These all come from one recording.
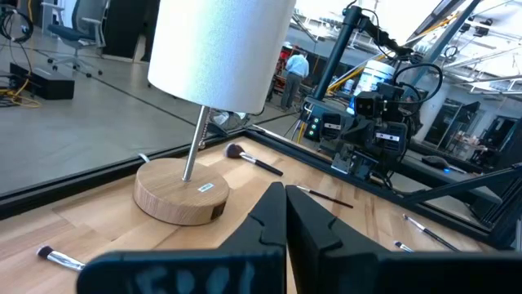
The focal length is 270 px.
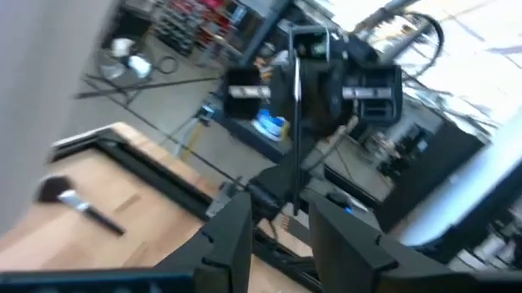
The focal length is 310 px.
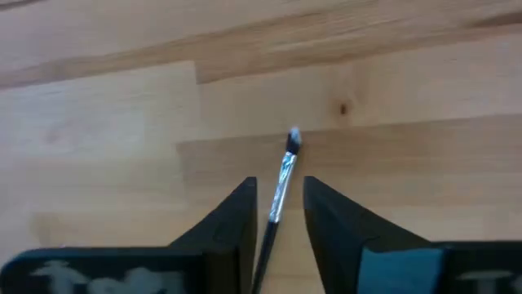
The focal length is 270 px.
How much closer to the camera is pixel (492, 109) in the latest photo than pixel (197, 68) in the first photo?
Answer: 15.8 centimeters
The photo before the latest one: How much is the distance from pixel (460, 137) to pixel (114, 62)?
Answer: approx. 381.5 centimeters
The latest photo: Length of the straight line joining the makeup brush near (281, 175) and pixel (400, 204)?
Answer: approx. 6.5 centimeters
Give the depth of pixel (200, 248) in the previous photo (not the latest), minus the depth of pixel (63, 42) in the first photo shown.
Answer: -298.5 centimeters
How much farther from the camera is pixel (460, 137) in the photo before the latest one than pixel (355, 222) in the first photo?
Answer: 301.8 centimeters
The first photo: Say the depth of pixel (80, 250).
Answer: approx. 22.4 centimeters
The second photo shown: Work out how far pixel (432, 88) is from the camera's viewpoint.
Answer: approx. 436.8 centimeters
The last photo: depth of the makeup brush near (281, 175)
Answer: approx. 14.8 centimeters
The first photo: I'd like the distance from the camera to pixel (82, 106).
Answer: approx. 204.5 centimeters
